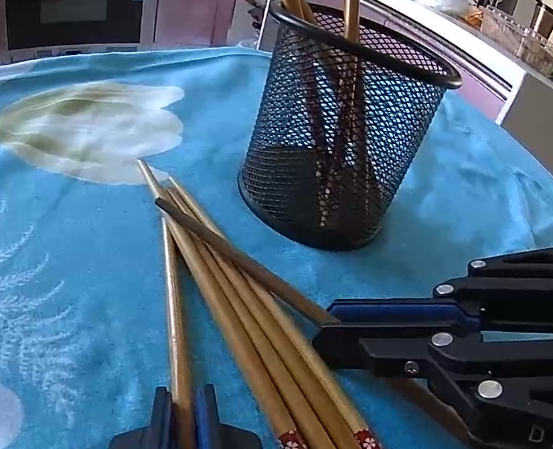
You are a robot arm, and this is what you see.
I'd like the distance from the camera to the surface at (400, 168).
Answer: The depth is 18.3 centimeters.
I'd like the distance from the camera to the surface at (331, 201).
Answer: The depth is 18.3 centimeters.
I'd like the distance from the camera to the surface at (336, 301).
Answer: The depth is 15.5 centimeters.
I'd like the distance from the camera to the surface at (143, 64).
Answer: The depth is 30.0 centimeters.
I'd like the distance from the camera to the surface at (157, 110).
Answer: The depth is 25.2 centimeters.
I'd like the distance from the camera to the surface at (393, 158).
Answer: The depth is 17.4 centimeters.
